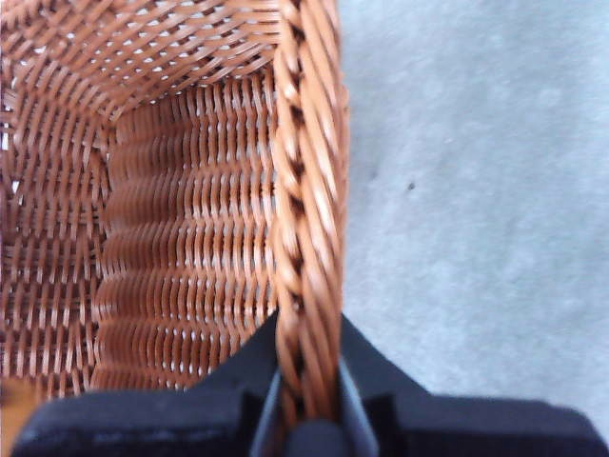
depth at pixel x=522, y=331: 22 centimeters
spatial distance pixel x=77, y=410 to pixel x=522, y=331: 22 centimeters
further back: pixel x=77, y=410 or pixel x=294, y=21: pixel x=294, y=21
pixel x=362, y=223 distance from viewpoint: 26 centimeters
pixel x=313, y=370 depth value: 9 centimeters
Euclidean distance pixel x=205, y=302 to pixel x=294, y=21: 15 centimeters
